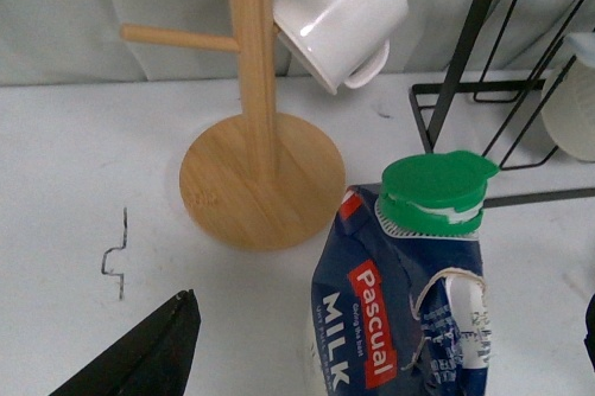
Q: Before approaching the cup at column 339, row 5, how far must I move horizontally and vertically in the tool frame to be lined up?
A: 1.0 centimetres left, 3.1 centimetres up
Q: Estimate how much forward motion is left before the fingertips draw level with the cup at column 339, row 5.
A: 19.7 centimetres
